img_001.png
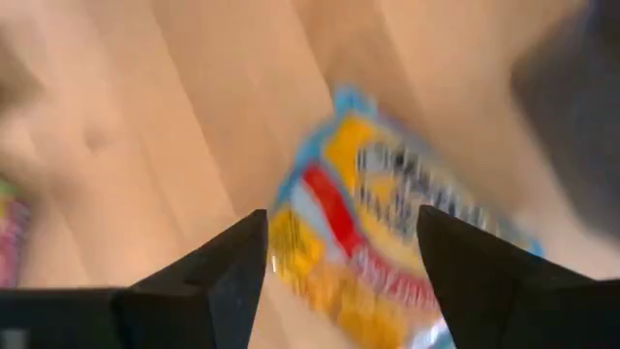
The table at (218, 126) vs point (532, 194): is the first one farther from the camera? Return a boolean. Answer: true
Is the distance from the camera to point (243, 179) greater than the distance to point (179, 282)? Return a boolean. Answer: true
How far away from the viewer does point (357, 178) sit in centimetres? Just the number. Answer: 16.7
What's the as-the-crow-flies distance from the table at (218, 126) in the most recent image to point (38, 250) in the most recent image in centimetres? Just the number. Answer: 18.5
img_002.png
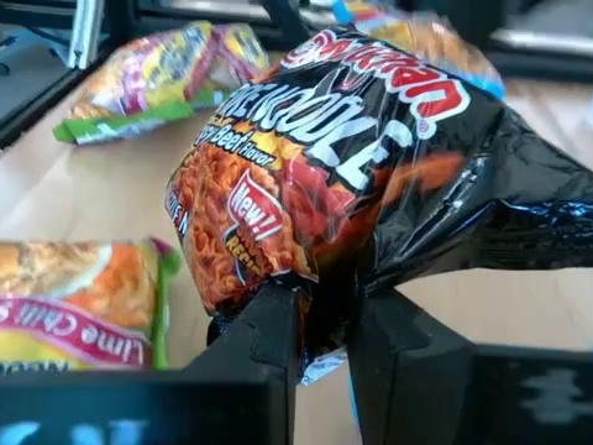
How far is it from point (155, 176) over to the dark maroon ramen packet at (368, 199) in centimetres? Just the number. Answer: 23.7
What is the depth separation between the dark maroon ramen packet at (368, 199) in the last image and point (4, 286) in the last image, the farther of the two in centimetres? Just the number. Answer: 7.5
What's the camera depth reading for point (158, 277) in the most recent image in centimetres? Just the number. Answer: 19.4
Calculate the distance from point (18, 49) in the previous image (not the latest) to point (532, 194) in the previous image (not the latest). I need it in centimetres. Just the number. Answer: 37.5
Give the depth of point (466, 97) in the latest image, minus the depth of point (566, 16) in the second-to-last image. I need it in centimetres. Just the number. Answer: -7.6
